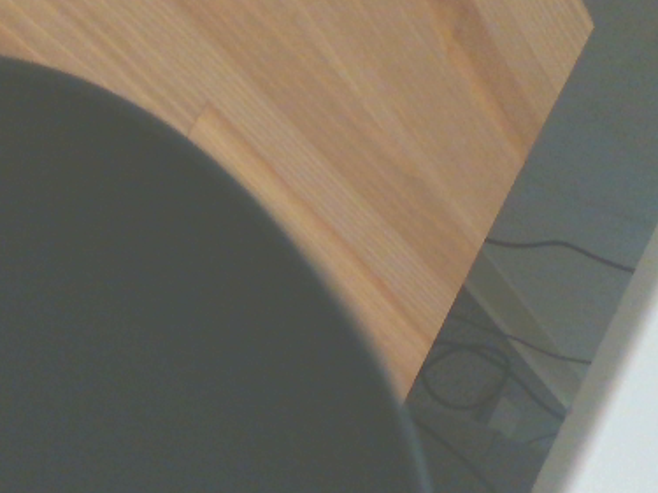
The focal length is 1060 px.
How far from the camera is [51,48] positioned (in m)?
0.31

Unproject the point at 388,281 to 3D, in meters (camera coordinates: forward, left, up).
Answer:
(0.452, -0.025, -0.015)

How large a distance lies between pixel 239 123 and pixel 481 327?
4.605 feet

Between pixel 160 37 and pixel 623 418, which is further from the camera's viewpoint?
pixel 623 418

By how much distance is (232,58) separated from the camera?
36.3 cm

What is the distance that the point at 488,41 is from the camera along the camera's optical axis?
1.550ft

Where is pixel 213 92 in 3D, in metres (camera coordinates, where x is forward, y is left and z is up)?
(0.359, 0.039, 0.052)

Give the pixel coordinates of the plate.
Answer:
(28, 386)

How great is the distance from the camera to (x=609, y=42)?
40.31 inches

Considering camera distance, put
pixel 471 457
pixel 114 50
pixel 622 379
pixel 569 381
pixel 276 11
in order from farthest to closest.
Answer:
pixel 569 381 → pixel 471 457 → pixel 622 379 → pixel 276 11 → pixel 114 50

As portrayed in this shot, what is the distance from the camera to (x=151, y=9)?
13.11 inches

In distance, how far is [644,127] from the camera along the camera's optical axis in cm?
111.5

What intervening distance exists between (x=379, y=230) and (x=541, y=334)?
50.86 inches

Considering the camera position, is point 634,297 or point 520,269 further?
point 520,269

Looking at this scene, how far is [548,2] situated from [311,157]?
0.549ft

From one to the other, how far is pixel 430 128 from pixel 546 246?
1013 millimetres

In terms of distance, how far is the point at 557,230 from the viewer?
1.40 metres

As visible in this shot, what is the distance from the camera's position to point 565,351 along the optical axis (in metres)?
1.70
